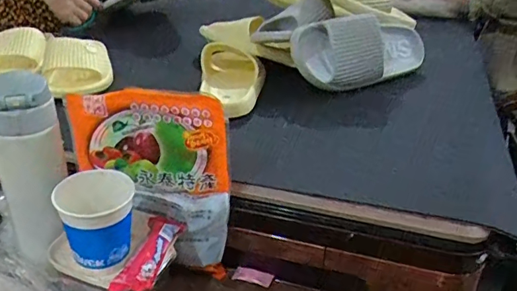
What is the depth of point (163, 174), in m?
0.503
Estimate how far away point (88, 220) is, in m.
0.419
